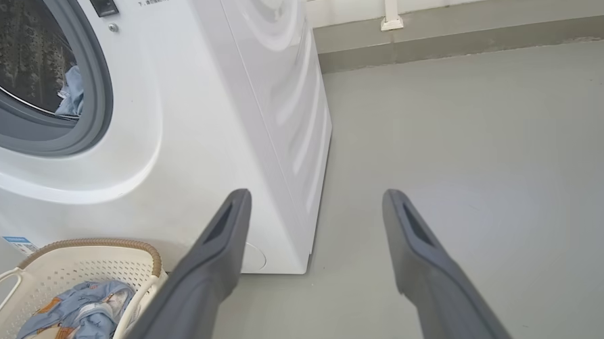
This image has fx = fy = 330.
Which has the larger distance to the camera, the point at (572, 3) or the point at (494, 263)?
the point at (572, 3)

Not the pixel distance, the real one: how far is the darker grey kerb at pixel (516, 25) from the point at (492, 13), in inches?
4.3 inches

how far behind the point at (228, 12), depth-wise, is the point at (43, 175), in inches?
6.8 inches

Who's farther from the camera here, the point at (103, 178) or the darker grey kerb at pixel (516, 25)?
the darker grey kerb at pixel (516, 25)

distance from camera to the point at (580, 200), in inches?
20.4 inches

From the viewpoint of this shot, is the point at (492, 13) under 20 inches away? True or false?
false

